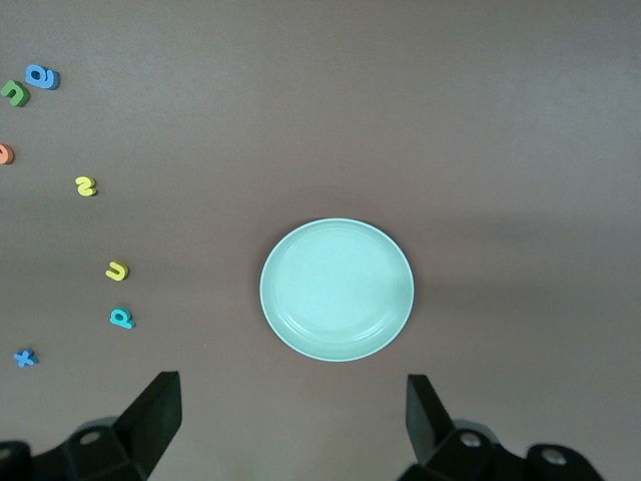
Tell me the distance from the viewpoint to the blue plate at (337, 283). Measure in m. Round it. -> About 0.52 m
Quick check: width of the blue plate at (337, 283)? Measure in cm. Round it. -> About 20 cm
